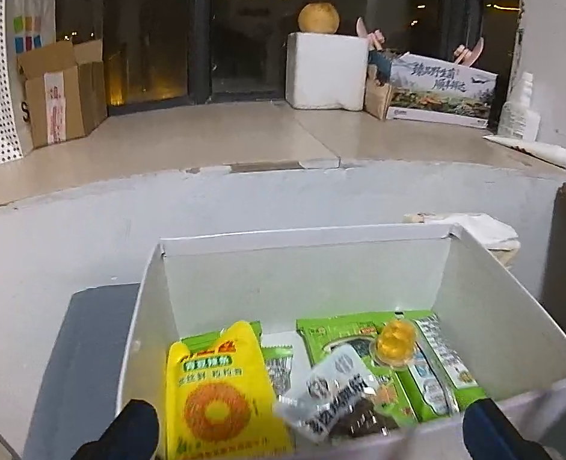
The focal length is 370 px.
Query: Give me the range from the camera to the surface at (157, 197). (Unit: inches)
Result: 17.5 in.
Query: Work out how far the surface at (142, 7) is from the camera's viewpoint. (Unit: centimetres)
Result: 77.7 cm.
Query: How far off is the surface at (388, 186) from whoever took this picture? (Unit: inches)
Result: 19.9 in.
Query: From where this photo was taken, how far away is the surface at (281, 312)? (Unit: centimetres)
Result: 35.5 cm.
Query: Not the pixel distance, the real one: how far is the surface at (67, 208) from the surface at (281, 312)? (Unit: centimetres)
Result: 30.5 cm.
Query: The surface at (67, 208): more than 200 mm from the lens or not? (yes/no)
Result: Yes.
